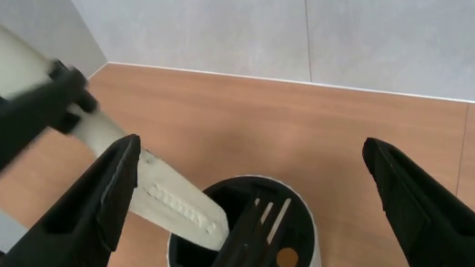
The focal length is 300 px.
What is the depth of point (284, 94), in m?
0.781
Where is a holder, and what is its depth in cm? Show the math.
Pixel: (309, 261)
Edge pixels: (167, 243), (315, 243)
Span in the image = 315 − 167 = 148 px
Actual span ≈ 14.3 cm
Distance from the camera = focal length × actual span / span in the image = 300 × 14.3 / 148 = 29.0 cm
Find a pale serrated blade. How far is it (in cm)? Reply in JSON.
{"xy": [176, 206], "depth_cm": 26.1}
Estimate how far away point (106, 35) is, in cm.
103.4
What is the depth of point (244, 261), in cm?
28.0
